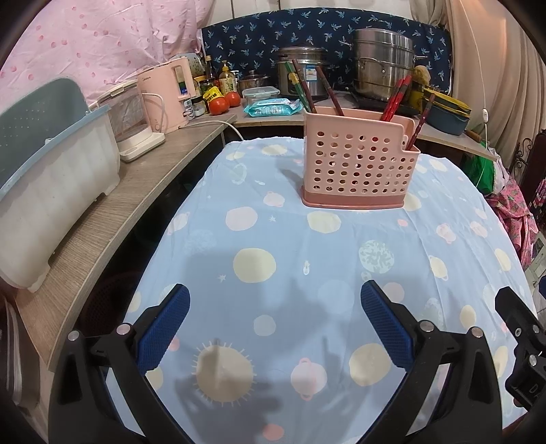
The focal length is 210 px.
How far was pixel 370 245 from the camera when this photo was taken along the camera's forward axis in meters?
0.263

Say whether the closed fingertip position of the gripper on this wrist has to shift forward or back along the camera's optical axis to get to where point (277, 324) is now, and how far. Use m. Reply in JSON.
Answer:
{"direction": "forward", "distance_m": 0.072}

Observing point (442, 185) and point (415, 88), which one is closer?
point (442, 185)

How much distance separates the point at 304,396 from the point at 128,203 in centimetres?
38.7

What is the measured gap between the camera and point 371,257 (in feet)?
0.821

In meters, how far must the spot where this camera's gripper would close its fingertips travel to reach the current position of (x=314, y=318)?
0.109

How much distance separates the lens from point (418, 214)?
29.8 centimetres

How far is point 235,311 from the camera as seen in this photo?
0.703 feet

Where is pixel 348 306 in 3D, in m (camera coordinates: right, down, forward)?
(0.084, 0.094, 0.209)

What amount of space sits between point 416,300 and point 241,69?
1.342 metres

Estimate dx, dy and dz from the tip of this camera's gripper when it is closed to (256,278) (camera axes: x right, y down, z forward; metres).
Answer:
(-0.020, 0.033, 0.113)

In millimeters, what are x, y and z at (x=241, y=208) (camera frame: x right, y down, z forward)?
(-51, -21, 332)

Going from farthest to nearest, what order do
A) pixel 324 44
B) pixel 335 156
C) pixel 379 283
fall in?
pixel 324 44 → pixel 335 156 → pixel 379 283

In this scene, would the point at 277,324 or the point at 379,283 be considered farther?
the point at 379,283

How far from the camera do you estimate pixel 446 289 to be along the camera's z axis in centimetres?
19.7

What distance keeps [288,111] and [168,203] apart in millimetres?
493

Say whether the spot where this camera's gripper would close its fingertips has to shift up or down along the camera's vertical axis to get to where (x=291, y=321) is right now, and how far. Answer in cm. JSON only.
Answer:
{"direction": "down", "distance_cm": 7.1}

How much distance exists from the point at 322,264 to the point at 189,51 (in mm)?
1300

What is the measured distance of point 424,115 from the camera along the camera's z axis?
251 mm

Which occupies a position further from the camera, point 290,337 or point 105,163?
point 105,163

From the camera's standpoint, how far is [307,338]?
0.618ft

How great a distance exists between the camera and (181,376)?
0.517 feet

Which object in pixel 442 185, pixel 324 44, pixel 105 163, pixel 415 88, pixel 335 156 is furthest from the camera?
pixel 324 44

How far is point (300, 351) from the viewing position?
0.179m

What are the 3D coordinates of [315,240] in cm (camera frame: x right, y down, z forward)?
(5.6, 2.5, 27.7)

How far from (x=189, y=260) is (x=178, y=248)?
3.3 cm

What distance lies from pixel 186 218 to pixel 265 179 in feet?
0.522
